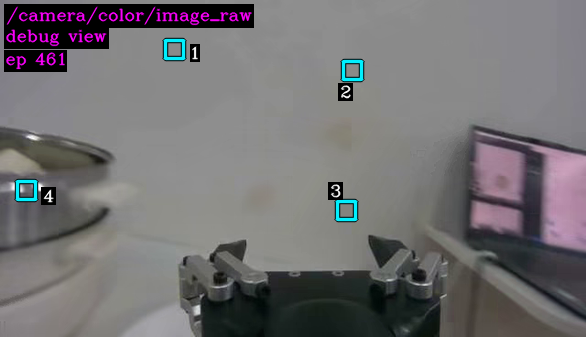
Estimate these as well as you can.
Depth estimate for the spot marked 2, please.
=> roughly 669 mm
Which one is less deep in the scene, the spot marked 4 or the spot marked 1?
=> the spot marked 4
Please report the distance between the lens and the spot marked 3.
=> roughly 710 mm
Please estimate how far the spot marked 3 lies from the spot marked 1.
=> roughly 516 mm
